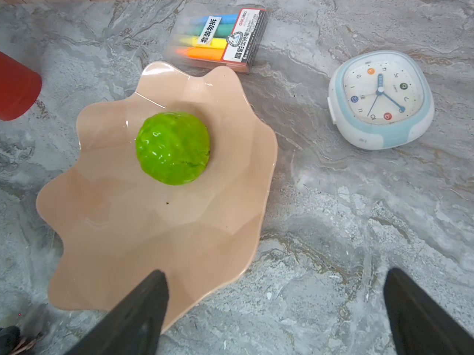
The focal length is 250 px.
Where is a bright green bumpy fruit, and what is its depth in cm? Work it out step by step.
Location: (173, 135)
Edges: (172, 112), (172, 184)
Size in pixels = 184 - 112 = 72 px
True size ~ 7.0 cm
Depth = focal length * true size / size in pixels = 250 * 7.0 / 72 = 24.3 cm
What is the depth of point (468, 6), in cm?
30.9
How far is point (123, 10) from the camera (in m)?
0.45
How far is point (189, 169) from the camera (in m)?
0.26
